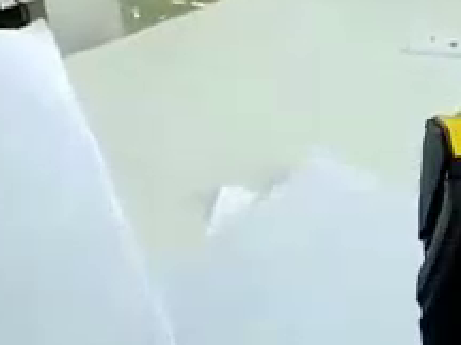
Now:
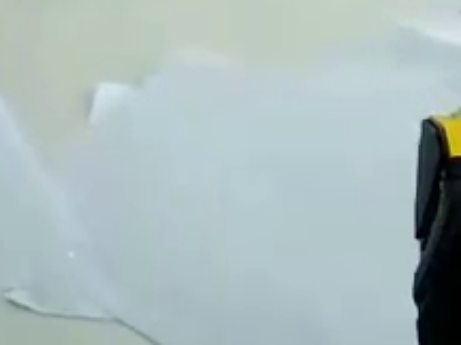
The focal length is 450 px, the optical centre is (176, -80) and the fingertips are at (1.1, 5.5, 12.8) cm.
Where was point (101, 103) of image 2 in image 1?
[222, 210]
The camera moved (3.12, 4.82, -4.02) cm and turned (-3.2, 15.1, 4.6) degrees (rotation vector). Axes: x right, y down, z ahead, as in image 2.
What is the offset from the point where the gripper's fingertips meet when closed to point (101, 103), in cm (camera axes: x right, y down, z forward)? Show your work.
In image 1: (222, 210)
Lens distortion: too large to triangulate
Estimated depth: about 32.3 cm
Right of the camera: about -5.8 cm
Down from the camera: about 14.1 cm
Offset = (right, down, depth) - fingertips = (-5.8, 14.1, 32.3) - (1.1, 5.5, 12.8) = (-6.9, 8.6, 19.5) cm
Would closing now pinch that exact spot? no
